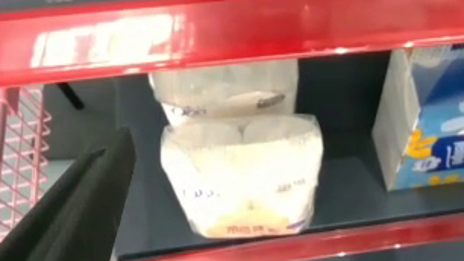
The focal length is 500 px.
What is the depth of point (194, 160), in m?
0.494
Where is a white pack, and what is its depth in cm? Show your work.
Position in the image: (240, 163)
Edge pixels: (169, 180), (318, 174)
Size in the image = sqrt((318 - 169)^2 + (180 - 174)^2) = 149 px
Real size ≈ 15.0 cm
Distance = focal length * real size / size in the image = 500 * 15.0 / 149 = 50.3 cm
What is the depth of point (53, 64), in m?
0.258
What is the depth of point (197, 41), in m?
0.257
